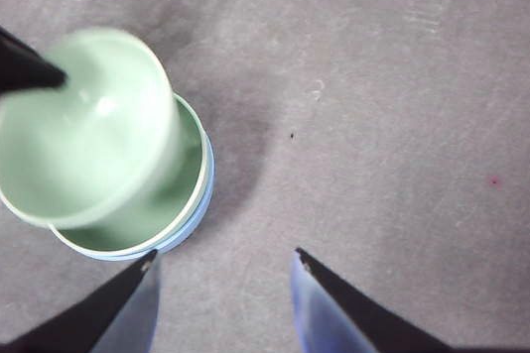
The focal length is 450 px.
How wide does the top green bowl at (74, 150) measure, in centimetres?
Best guess: 13.6 centimetres.
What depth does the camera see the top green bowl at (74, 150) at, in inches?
The camera is 13.6 inches from the top green bowl at (74, 150).
